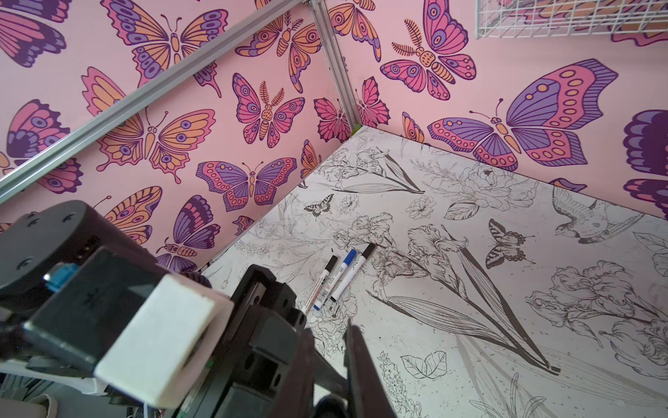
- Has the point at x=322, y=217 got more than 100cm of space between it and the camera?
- Nope
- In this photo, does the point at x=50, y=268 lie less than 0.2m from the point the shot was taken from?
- Yep
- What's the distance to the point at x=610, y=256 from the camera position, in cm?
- 36.4cm
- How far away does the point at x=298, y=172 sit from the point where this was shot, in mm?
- 817mm
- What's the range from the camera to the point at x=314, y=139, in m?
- 0.803m
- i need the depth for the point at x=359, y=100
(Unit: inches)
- 30.9in
